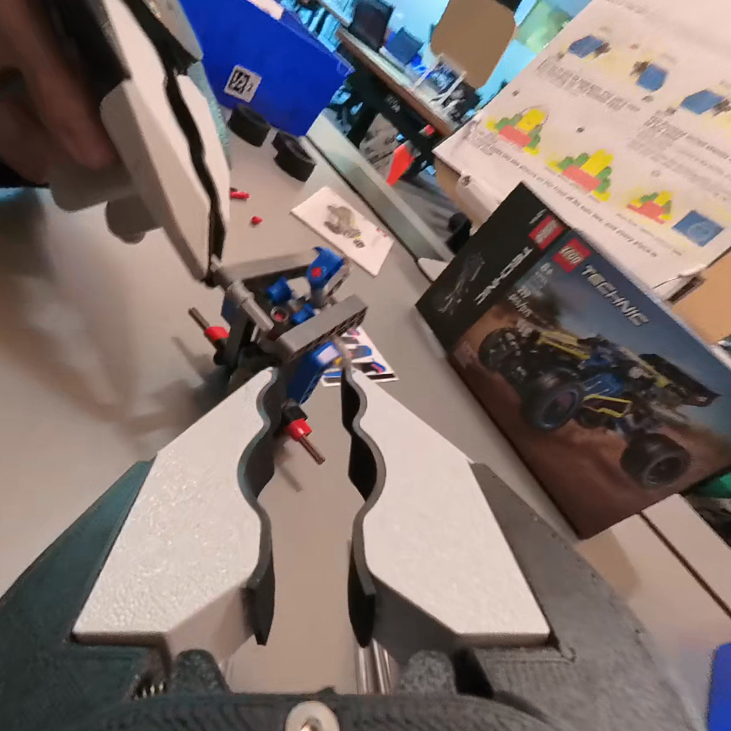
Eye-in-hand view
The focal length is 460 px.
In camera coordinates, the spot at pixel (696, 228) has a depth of 0.460m.
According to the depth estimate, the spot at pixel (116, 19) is 0.160m from the camera.
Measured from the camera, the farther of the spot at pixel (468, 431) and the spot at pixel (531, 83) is the spot at pixel (531, 83).
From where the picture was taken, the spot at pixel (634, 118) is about 0.508m away.
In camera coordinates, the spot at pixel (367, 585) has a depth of 0.068m.
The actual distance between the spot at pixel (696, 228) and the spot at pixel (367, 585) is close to 0.508m.
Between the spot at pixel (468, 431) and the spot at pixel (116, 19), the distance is 0.314m.
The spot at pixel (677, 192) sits 0.474m from the camera.
